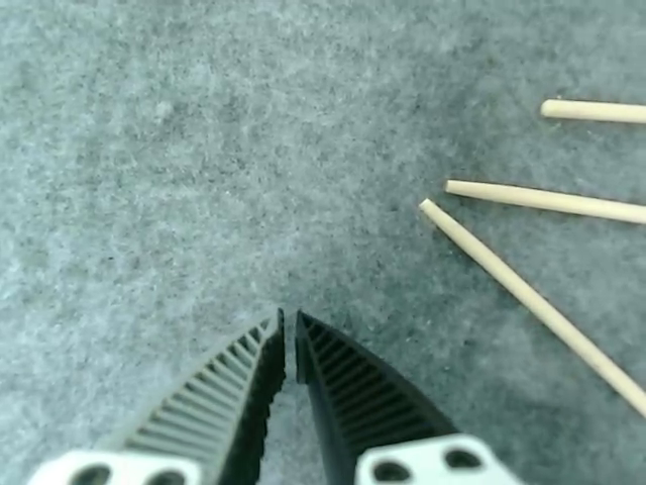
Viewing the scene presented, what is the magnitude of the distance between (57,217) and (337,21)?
0.099m

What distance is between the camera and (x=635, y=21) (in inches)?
5.50

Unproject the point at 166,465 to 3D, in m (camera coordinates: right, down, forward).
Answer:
(-0.022, 0.034, 0.068)

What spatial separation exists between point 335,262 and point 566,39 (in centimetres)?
9.7

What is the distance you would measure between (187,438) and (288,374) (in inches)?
1.86

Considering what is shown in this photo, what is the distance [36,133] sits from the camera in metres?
0.131

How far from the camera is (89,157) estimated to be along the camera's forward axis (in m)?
0.131

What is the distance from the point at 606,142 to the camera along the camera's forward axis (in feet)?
0.449

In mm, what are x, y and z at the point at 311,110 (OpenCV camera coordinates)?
(0, -37, 135)

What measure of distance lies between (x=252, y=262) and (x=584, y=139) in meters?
0.104

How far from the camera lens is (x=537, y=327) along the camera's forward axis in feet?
0.433

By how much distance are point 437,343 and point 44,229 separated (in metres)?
0.115

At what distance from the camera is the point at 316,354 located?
104 millimetres

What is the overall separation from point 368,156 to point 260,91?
1.45 inches

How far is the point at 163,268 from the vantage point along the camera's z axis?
0.129 metres

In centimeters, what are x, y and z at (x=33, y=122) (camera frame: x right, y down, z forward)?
(-7.9, -3.2, 13.1)

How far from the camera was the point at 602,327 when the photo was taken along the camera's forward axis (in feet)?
0.437

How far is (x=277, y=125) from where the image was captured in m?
0.134
